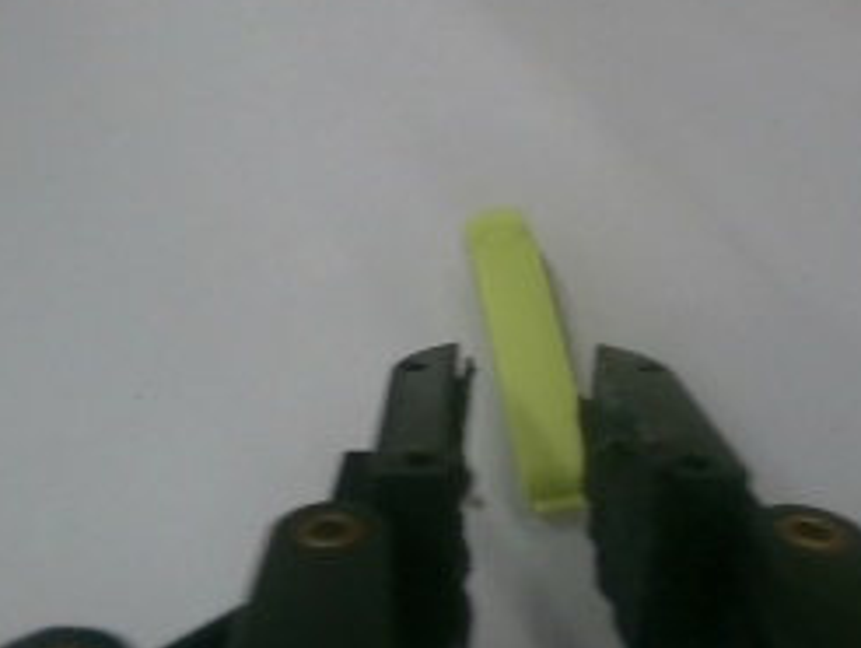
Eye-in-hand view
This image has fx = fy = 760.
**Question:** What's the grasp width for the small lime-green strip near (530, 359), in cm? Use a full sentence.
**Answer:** Edge to edge, the small lime-green strip near (530, 359) spans 1.2 cm.

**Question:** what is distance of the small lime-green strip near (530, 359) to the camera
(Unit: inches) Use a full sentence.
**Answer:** The distance from the camera to the small lime-green strip near (530, 359) is 5.6 in.

